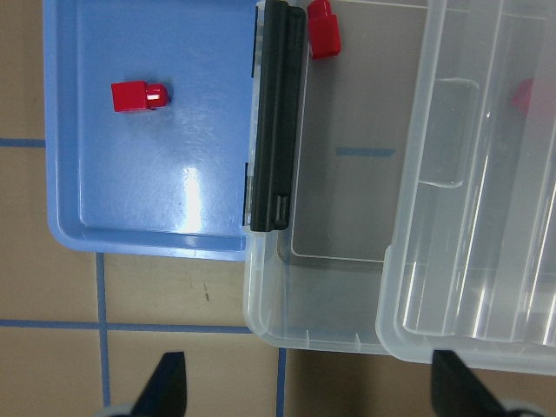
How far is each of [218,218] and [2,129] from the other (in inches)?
11.23

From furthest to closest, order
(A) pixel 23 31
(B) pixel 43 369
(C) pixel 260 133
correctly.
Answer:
(B) pixel 43 369
(A) pixel 23 31
(C) pixel 260 133

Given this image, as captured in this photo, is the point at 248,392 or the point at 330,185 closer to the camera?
the point at 330,185

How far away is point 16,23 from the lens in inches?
18.50

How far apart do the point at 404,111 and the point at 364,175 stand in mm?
89

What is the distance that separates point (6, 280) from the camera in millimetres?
522

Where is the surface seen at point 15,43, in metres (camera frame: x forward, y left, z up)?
(0.474, 0.316, 0.195)

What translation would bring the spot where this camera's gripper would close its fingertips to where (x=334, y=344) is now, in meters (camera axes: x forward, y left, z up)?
(0.193, -0.035, -0.061)

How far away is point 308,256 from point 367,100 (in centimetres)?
20.7

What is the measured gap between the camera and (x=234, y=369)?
0.54 m

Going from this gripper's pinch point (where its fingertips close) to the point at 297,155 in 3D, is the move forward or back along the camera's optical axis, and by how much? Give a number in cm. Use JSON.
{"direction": "forward", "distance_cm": 33.4}

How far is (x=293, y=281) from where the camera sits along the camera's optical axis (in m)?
0.52

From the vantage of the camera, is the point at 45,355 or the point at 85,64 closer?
the point at 85,64

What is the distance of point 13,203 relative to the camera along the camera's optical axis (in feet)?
1.66

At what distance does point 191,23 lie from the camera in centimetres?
46.9

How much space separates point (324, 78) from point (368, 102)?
0.06m

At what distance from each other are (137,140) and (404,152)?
0.33m

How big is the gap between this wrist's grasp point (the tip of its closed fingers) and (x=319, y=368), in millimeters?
418

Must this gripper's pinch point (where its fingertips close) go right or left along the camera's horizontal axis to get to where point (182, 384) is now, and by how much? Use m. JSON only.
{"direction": "left", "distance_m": 0.047}

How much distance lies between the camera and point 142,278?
52.1 cm

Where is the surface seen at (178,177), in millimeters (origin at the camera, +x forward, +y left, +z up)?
(499, 128, 38)

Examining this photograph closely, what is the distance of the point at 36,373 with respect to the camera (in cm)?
54.4

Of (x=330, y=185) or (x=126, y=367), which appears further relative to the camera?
(x=126, y=367)

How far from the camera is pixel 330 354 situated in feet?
1.77

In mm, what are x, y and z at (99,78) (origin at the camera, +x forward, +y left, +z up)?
(479, 218, 155)

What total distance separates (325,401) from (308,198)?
0.28m

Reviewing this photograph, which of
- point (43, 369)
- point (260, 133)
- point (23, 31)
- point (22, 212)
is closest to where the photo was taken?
point (260, 133)
